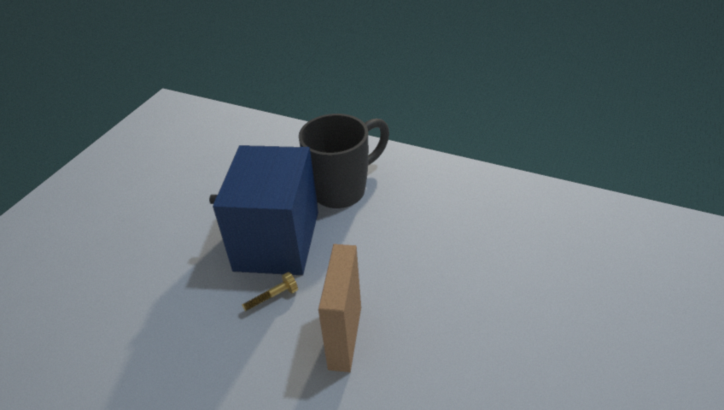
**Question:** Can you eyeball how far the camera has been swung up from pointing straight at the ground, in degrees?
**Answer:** 47°

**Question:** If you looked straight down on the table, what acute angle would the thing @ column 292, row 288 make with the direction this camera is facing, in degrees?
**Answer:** 58°

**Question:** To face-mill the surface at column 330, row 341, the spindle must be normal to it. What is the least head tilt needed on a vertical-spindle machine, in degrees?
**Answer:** 90°

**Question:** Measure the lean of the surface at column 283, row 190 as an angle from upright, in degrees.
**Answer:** 90°

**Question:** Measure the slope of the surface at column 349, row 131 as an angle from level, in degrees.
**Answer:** 88°

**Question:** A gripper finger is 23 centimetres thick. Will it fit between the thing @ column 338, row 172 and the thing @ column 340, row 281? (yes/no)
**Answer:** no

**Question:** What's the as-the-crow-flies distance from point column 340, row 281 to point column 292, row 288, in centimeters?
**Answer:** 10 centimetres

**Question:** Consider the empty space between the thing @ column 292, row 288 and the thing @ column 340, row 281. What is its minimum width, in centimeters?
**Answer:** 4 centimetres

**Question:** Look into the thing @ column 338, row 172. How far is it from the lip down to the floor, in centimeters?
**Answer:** 7 centimetres

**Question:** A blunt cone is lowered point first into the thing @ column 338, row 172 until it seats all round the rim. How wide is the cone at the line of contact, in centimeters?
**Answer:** 6 centimetres

